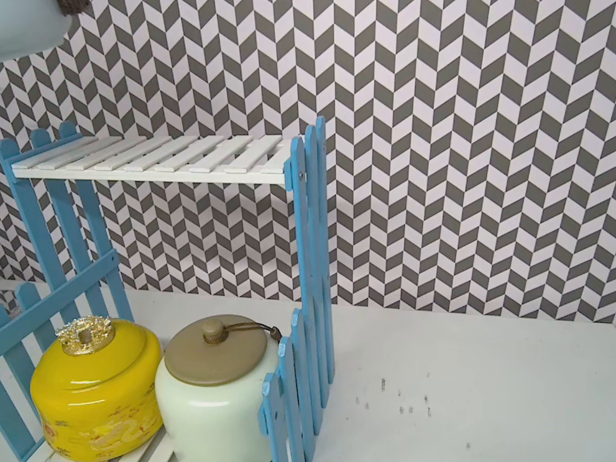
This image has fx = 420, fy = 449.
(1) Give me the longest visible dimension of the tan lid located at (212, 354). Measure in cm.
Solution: 9.9cm.
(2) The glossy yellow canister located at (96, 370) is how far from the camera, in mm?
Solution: Looks like 395mm.
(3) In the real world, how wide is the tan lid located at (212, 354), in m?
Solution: About 0.061m across.
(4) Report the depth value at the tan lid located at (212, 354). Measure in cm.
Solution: Roughly 38.1cm from the viewpoint.
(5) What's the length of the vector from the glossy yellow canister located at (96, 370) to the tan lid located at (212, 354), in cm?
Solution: Estimated: 11.5cm.
